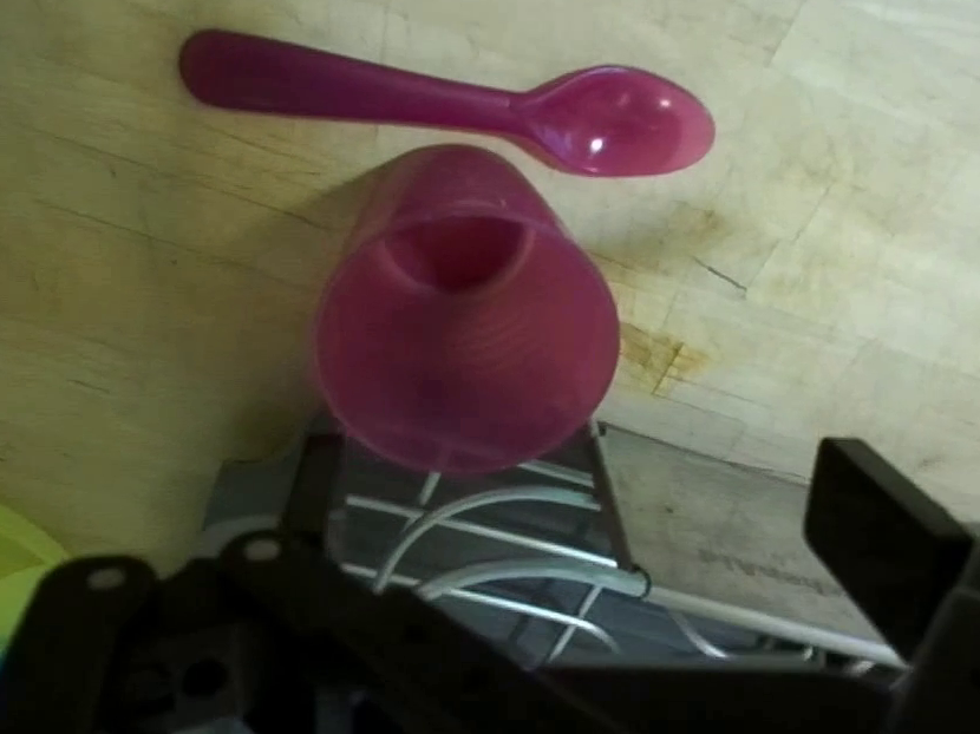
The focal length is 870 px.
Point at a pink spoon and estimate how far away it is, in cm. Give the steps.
Position in the image: (404, 92)
Edges: (182, 83), (714, 131)
Size in the image = sqrt((714 - 182)^2 + (131 - 83)^2) = 534 px
True size ≈ 16.2 cm
Depth = focal length * true size / size in the image = 870 * 16.2 / 534 = 26.4 cm
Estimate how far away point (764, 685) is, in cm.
9.3
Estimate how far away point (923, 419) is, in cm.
32.7
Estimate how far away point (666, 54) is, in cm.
25.7
